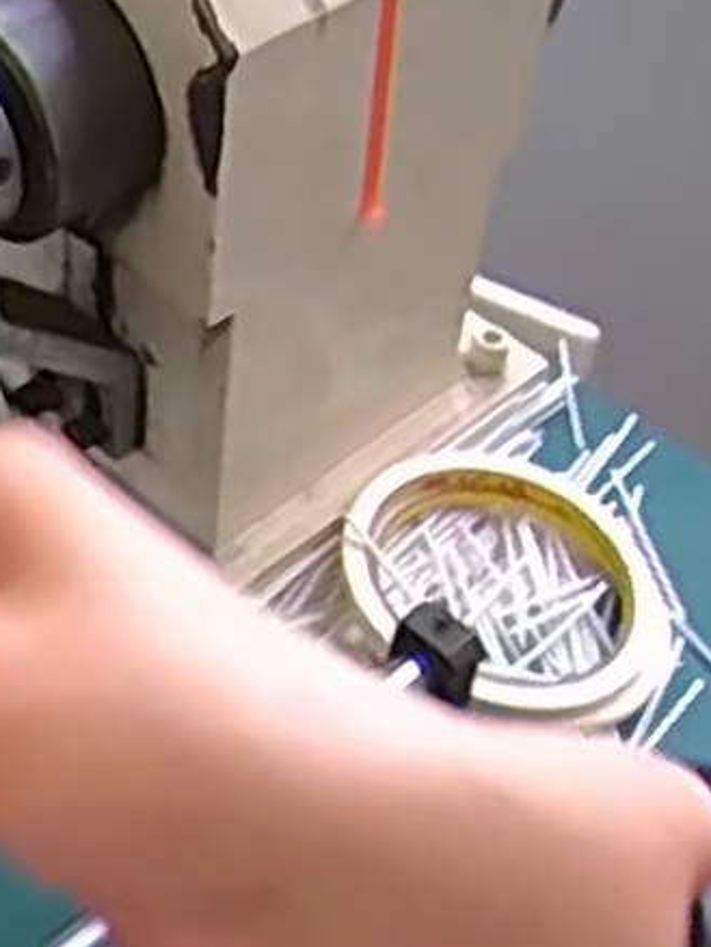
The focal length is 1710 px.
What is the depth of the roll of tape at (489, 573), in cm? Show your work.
Endpoints: (346, 588), (663, 588)
Physical size ≈ 9.2 cm
Size in pixels = 663 - 346 = 317 px
Distance from the camera = focal length * physical size / size in pixels = 1710 * 9.2 / 317 = 49.6 cm
